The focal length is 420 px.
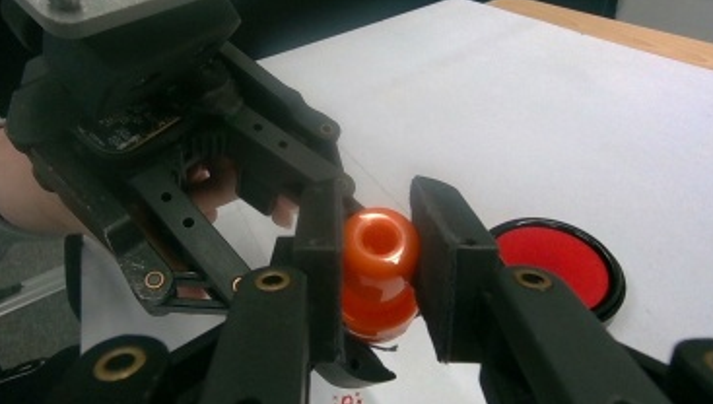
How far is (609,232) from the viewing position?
24.0cm

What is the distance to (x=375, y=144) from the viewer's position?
33.2 cm

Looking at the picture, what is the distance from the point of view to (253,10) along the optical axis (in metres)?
0.502

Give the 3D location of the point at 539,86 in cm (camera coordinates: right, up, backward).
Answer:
(15.7, 10.0, -36.6)

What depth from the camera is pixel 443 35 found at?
47.2 cm

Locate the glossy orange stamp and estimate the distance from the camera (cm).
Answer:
(375, 270), 9.1 cm

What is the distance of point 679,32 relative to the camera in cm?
140.9

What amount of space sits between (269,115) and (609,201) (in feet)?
0.685

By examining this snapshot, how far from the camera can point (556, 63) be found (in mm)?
393

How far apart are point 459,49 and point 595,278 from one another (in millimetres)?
306

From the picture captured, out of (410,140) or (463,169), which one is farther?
(410,140)

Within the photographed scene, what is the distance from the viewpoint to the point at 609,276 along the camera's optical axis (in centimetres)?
20.3

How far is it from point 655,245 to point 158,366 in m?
0.254

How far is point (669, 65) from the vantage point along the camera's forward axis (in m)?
0.367

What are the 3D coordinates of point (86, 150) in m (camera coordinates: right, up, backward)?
(-0.087, 0.017, -0.131)

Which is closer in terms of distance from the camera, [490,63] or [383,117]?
[383,117]

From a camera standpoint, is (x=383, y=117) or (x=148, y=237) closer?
(x=148, y=237)

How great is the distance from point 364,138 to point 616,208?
7.04 inches
